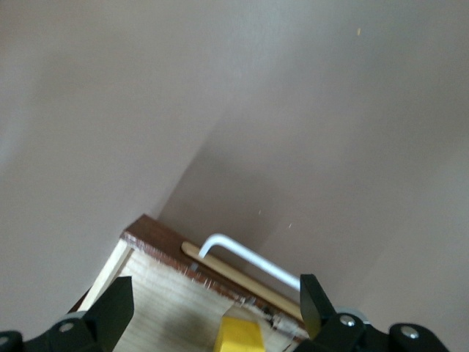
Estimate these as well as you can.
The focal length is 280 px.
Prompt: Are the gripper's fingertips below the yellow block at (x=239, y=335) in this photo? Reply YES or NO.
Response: NO

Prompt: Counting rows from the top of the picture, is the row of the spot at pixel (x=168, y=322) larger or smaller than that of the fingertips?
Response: larger

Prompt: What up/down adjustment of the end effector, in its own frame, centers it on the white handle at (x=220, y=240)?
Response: 28 millimetres down

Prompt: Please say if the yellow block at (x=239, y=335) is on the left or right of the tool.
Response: right

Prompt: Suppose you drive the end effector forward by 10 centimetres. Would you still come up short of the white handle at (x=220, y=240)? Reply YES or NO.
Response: YES

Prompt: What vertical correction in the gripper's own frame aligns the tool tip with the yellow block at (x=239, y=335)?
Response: 143 millimetres down

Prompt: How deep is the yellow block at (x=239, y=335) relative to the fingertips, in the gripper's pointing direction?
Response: 149 millimetres

